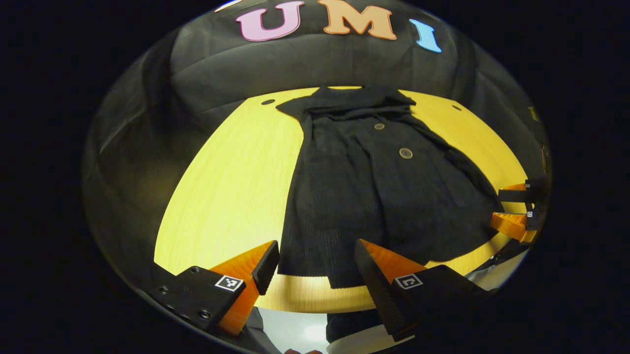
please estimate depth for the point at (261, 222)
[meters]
0.180 meters

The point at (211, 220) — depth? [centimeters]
18.4 centimeters

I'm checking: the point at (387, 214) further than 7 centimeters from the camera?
Yes

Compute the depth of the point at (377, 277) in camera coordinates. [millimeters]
78 millimeters

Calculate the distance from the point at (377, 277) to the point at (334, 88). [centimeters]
71.4 centimeters

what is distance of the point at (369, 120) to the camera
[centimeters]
29.3 centimeters

